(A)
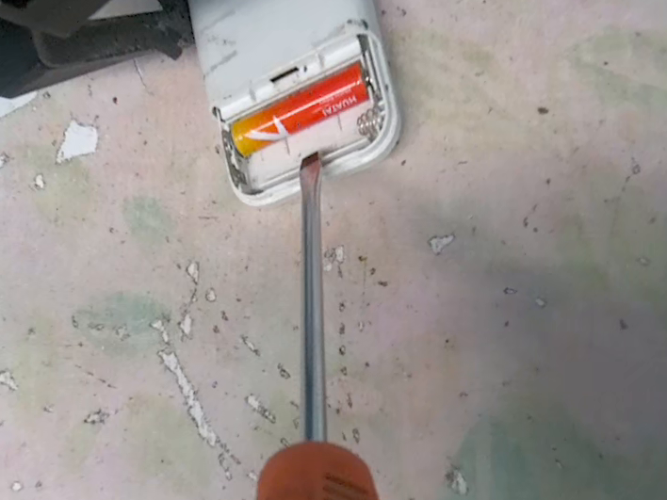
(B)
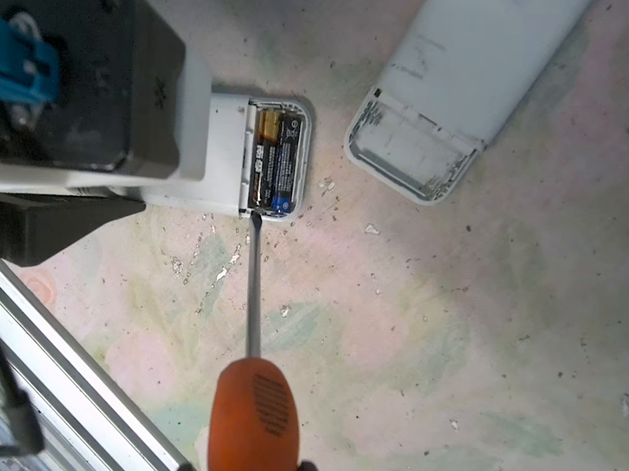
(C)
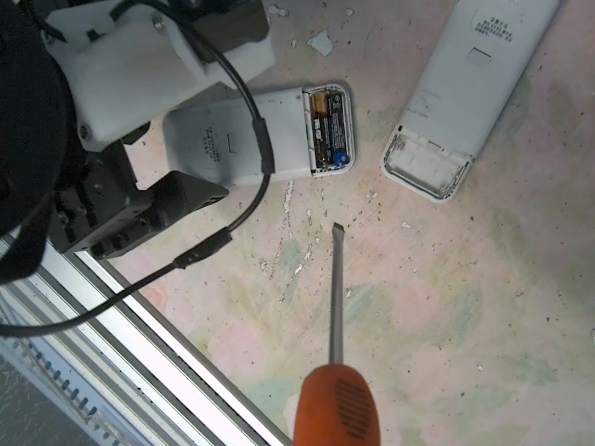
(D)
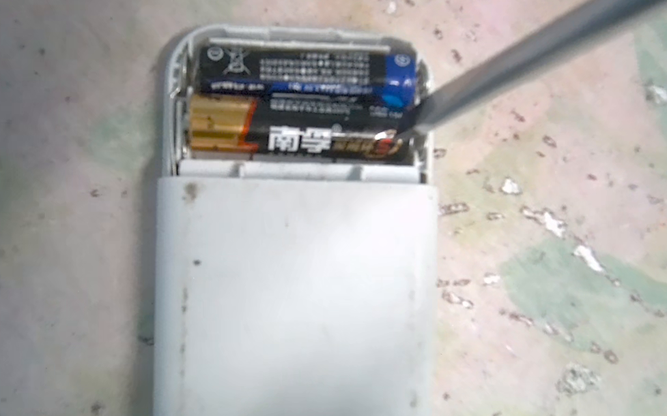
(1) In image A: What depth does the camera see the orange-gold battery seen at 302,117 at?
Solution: About 190 millimeters
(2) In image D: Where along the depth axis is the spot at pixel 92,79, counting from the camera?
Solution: About 93 millimeters
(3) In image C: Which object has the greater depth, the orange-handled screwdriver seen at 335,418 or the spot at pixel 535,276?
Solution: The spot at pixel 535,276
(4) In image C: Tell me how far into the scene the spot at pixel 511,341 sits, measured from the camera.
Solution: About 249 millimeters
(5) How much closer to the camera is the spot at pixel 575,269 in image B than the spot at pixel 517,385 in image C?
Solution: 40 millimeters
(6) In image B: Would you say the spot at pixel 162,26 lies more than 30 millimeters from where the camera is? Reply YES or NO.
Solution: YES
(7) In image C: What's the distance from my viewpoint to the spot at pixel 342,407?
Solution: About 85 millimeters
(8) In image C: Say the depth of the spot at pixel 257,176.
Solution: About 281 millimeters
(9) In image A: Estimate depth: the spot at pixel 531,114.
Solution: About 188 millimeters
